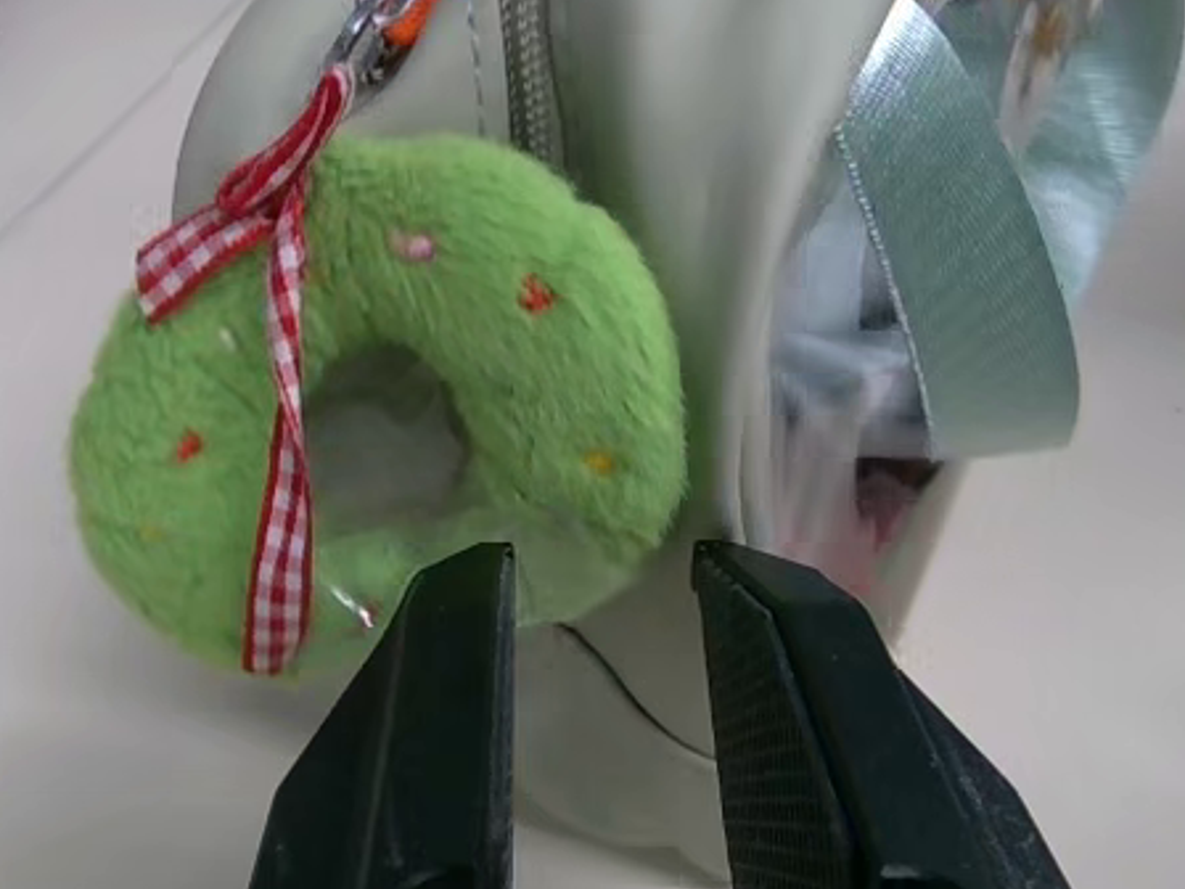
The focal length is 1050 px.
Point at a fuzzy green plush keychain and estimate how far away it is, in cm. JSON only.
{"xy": [443, 250], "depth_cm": 9.7}
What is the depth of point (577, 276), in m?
0.09
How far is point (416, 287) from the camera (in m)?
0.10
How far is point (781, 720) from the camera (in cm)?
7.4
